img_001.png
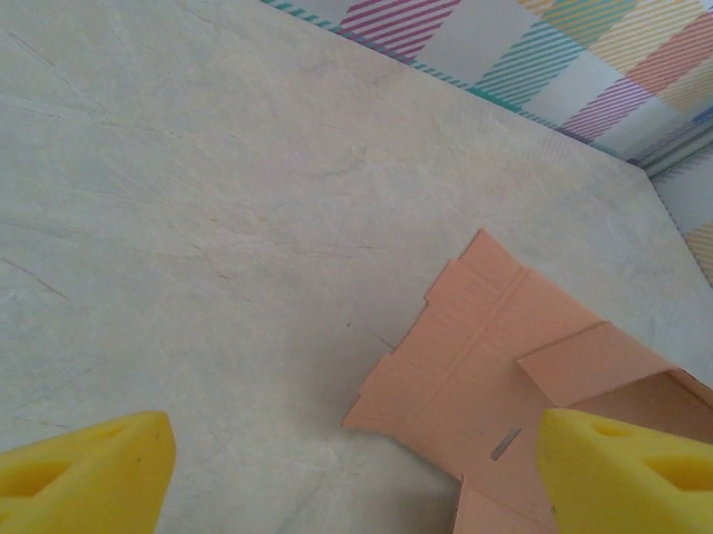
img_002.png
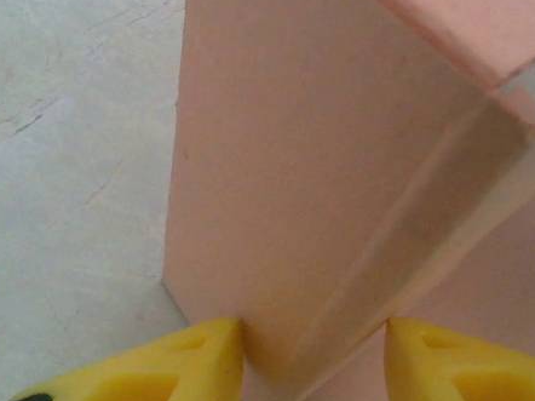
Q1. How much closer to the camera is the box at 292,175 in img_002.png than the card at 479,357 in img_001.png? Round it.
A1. 13 centimetres.

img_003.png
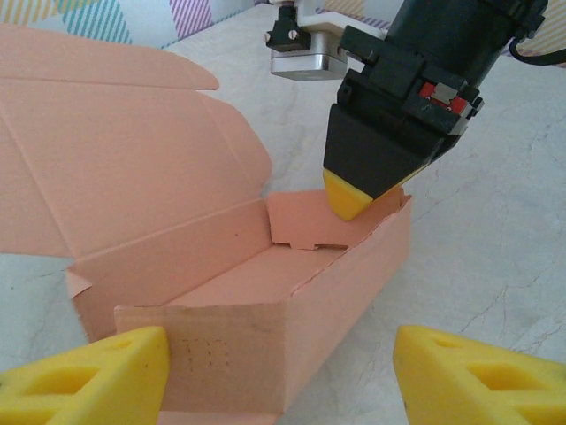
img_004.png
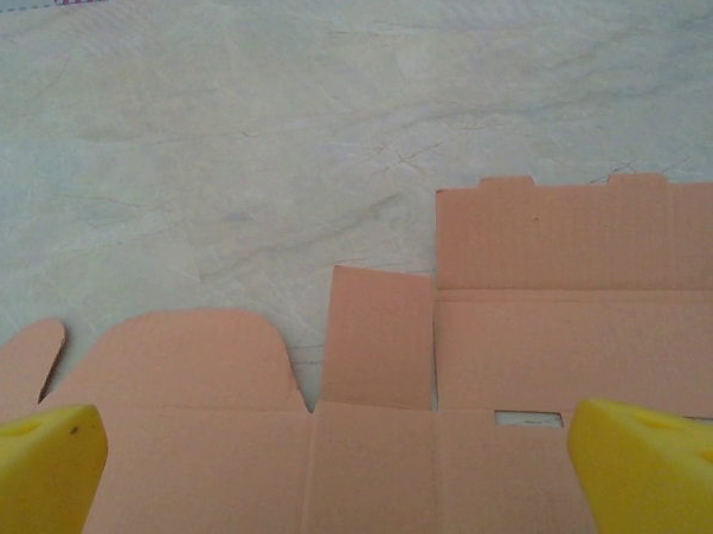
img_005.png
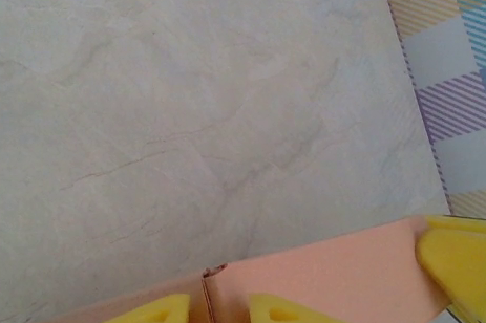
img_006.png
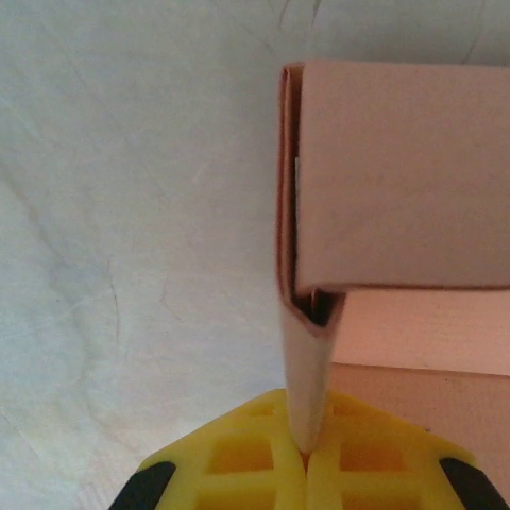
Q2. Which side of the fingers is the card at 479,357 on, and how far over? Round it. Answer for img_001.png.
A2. Right by 5 centimetres.

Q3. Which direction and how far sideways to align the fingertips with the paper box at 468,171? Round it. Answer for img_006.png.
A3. Right by 2 centimetres.

